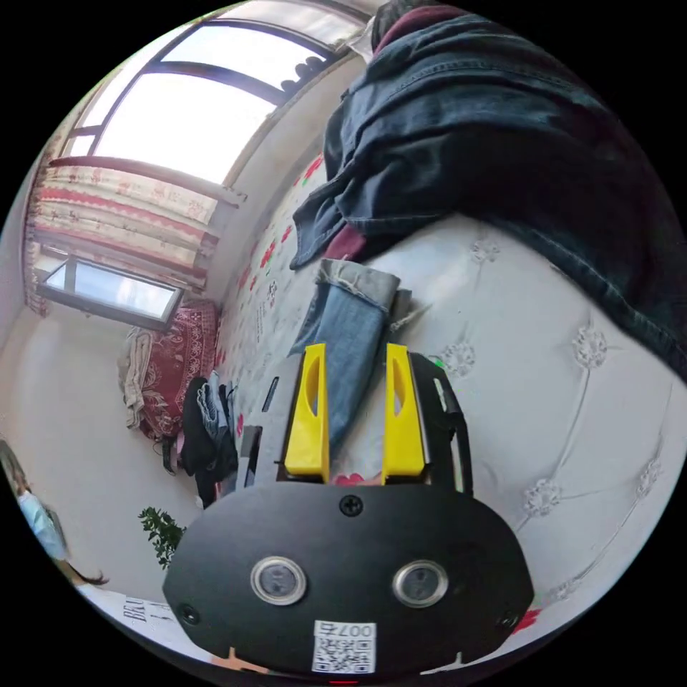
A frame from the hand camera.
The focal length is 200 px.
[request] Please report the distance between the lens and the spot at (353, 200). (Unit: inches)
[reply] 9.7in
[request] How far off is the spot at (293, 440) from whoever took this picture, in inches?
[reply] 2.7in
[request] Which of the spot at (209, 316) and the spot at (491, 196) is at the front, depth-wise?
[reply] the spot at (491, 196)
